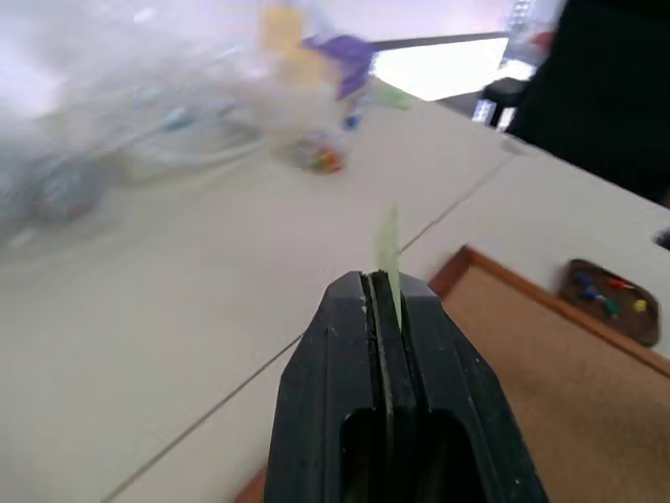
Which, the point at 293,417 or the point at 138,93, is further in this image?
the point at 138,93

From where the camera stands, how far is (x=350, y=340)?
6.8cm

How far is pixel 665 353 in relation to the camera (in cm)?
35.8

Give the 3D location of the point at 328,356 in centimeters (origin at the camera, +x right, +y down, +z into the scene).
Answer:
(-0.1, 1.6, 6.5)

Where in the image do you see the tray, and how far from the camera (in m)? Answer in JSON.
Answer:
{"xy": [612, 303], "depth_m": 0.381}

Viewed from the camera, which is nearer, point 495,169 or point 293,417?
point 293,417

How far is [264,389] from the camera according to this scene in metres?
0.265

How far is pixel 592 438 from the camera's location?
0.887 feet

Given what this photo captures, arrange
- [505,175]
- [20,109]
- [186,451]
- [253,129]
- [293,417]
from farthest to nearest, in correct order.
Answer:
[505,175]
[253,129]
[20,109]
[186,451]
[293,417]

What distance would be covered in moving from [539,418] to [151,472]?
0.242m

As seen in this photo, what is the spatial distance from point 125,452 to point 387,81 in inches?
28.13

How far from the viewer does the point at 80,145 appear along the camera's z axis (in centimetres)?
35.2

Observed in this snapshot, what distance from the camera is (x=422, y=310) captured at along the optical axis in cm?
7.4

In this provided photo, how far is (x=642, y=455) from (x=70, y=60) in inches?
20.86

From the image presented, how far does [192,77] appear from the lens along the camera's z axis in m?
0.413

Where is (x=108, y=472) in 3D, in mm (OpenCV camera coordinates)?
(-119, 115, 213)

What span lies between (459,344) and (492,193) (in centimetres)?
49.7

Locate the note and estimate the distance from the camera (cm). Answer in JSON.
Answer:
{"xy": [389, 252], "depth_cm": 9.2}

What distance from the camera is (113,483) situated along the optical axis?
0.690ft
